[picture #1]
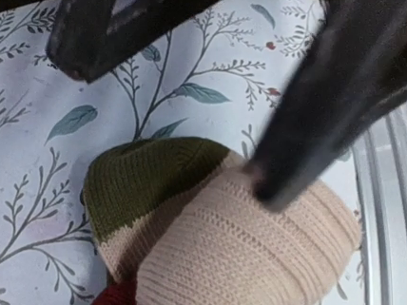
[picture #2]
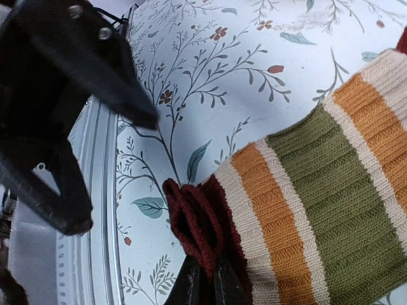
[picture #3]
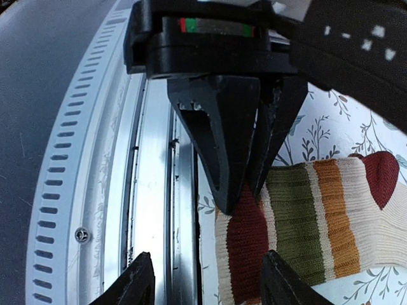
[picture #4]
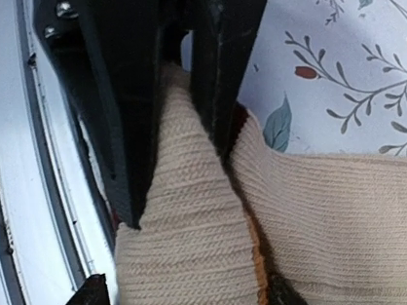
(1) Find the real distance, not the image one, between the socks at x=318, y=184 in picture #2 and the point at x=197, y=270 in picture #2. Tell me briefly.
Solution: Roughly 59 mm in a straight line.
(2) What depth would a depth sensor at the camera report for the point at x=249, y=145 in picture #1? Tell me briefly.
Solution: Depth: 158 mm.
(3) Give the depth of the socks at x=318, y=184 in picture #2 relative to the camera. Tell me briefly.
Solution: I'd say 78 mm.
